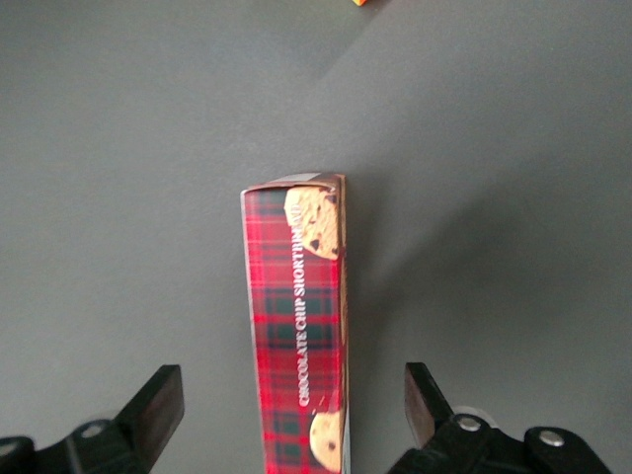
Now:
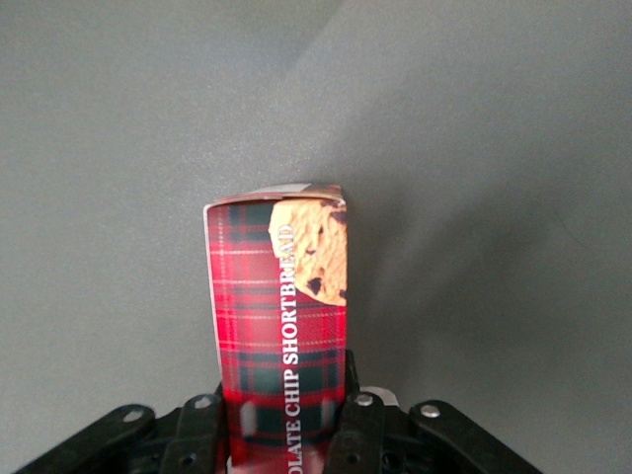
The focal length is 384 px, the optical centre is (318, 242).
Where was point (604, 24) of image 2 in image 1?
[571, 54]
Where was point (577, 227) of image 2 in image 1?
[542, 214]
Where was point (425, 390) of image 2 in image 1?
[415, 339]
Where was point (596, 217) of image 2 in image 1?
[558, 207]
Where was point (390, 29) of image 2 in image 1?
[401, 50]
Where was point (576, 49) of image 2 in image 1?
[548, 73]
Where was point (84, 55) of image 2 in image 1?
[157, 62]
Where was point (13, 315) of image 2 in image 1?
[92, 266]
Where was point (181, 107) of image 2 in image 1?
[232, 105]
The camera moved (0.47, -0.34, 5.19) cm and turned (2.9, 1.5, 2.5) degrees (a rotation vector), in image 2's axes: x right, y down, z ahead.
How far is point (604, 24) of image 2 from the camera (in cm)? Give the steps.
Match in image 1: (571, 54)
Lens distortion: small
With the camera's turn undone = (571, 54) rotated by (-2.9, -1.5, -2.5) degrees = (544, 70)
Shift in x = 544 − 604 = -60 px
Pixels from centre = 544 − 318 = 226 px
Depth = (focal length × move right − pixels from centre × move ahead) / shift = (384 × 0.47 − 226 × 5.19) / (-60) = (180.48 − 1172.94) / (-60) = -992.46 / (-60) = 16.5 cm
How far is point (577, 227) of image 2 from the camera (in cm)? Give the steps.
Match in image 1: (542, 214)
Lens distortion: small
With the camera's turn undone = (542, 214) rotated by (-2.9, -1.5, -2.5) degrees = (527, 224)
Shift in x = 527 − 577 = -50 px
Pixels from centre = 527 − 318 = 209 px
Depth = (focal length × move right − pixels from centre × move ahead) / shift = (384 × 0.47 − 209 × 5.19) / (-50) = (180.48 − 1084.71) / (-50) = -904.23 / (-50) = 18.1 cm
